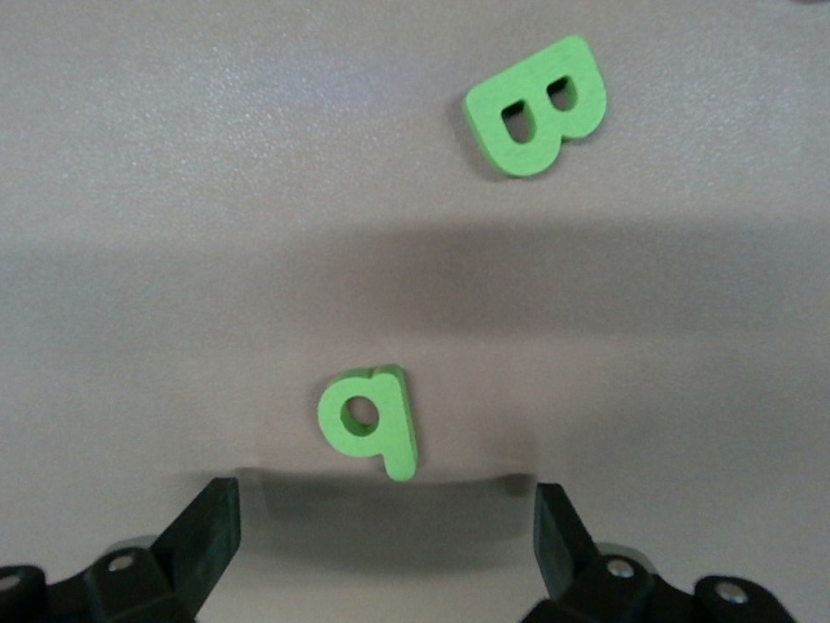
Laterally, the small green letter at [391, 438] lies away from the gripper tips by 0.3 cm right.
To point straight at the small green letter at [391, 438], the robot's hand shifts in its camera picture up.
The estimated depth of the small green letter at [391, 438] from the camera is 13.9 cm.
